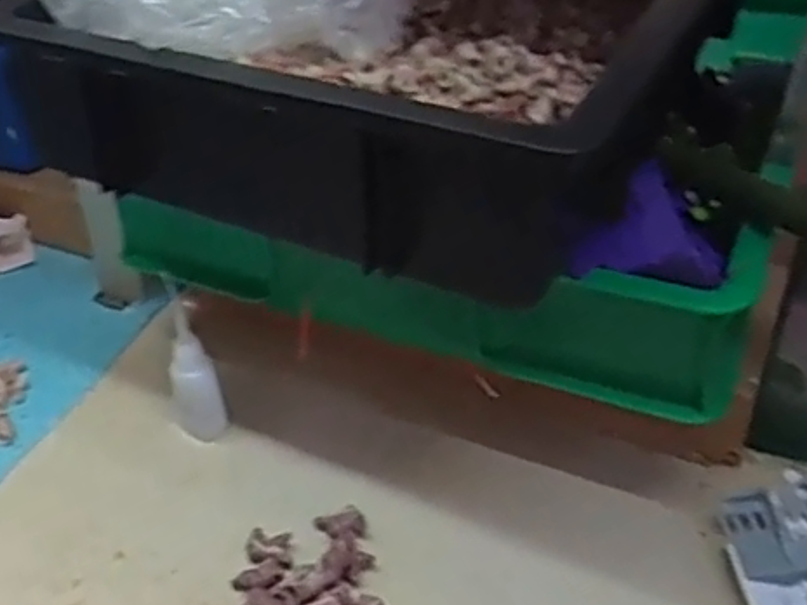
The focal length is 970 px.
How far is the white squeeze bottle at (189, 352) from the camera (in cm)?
55.5
